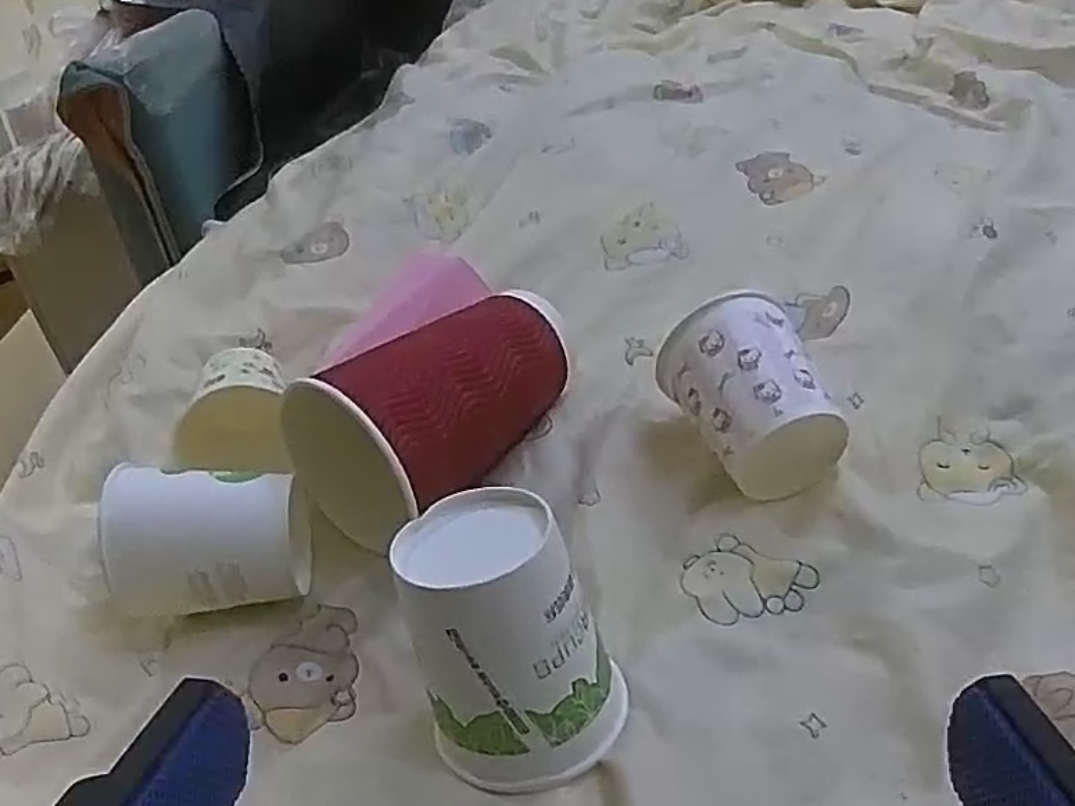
Prompt: Rotate this picture by 180°. Which side is the spotted cream cup at 233,404 on relative to the pink cup at 416,296, left or right?
Response: right

Prompt: If one person said the bear-print cup at 755,393 is left of the pink cup at 416,296 and another said the pink cup at 416,296 is left of the bear-print cup at 755,393, which claim would be wrong, the first claim or the second claim?
Response: the first claim

Prompt: To switch this shot from landscape to portrait, suppose you rotate it a quarter turn to the left, counterclockwise. Would the bear-print cup at 755,393 then sit below or above the spotted cream cup at 233,404?
Response: above

Prompt: Reading the image from left to right, which do you come to first, the red ribbed cup at 425,408 or the white cup at 203,540?
Response: the white cup

Prompt: Is the claim 'the white cup at 203,540 is not on the right side of the photo' correct?
Response: yes

